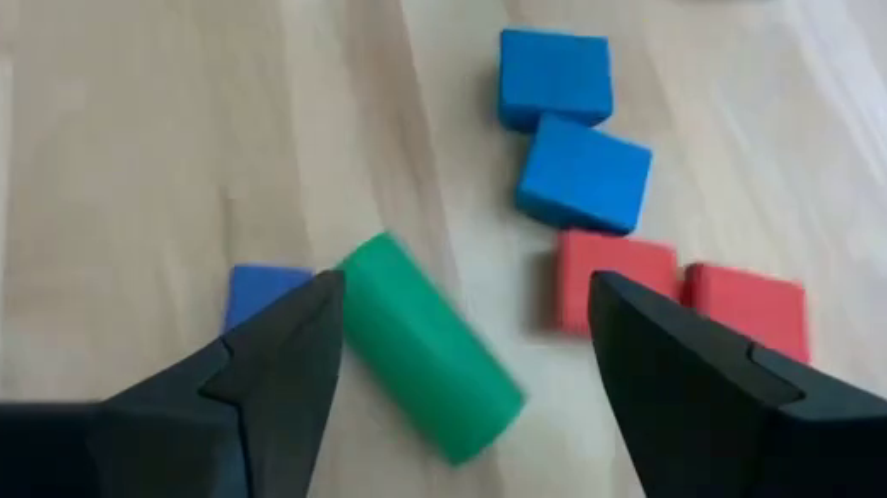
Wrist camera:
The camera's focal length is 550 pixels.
[request] The green cylinder width (cm)? Return JSON.
[reply] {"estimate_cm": 3}
[request] How much distance separates the camera from the green cylinder (cm)? Return JSON.
[reply] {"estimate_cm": 15}
